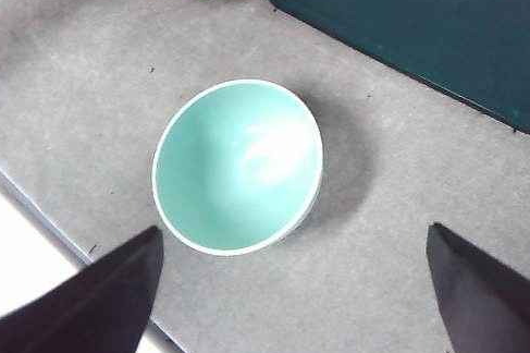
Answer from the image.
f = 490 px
Is the tray seen at 497,1 on the left or right of the gripper as seen in the photo?
A: right
B: left

A

How far does the hand need to go straight ahead to be even with the teal bowl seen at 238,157?
A: 71.0 centimetres
B: 41.5 centimetres
C: 24.3 centimetres
D: 121.4 centimetres

C

how much up/down does the arm need to go, in the end effector's frame, to face the tray seen at 497,1 straight on
A: up: 2.4 centimetres
B: down: 2.4 centimetres

A

Relative to where the hand is now, is the teal bowl left or right?
A: left
B: right

A

What's the approach distance from the fingertips to the tray seen at 497,1?
A: 66.9 centimetres
B: 17.0 centimetres
C: 26.9 centimetres
D: 42.4 centimetres

C

